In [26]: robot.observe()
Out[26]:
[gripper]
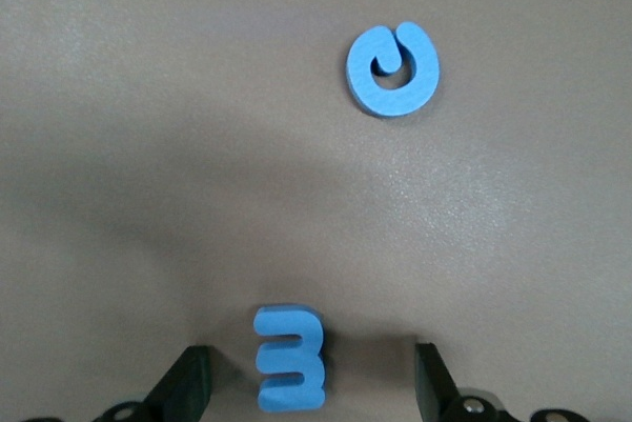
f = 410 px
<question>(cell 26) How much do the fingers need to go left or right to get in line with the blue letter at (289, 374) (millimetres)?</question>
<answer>7 mm to the left</answer>
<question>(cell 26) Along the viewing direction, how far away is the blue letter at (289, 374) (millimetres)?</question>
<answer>148 mm</answer>
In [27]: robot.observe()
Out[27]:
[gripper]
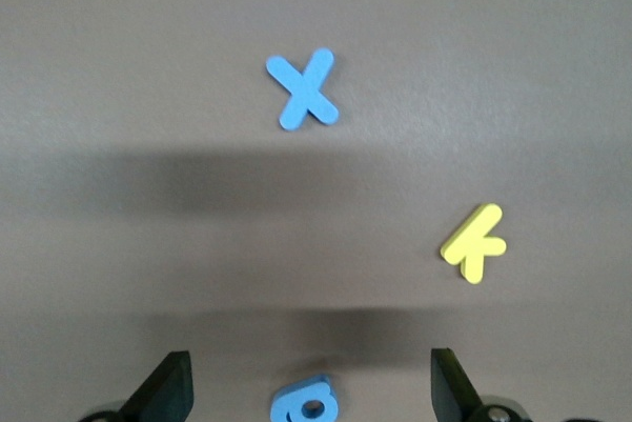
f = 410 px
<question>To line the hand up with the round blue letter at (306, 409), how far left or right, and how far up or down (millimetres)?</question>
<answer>5 mm to the left; 42 mm down</answer>
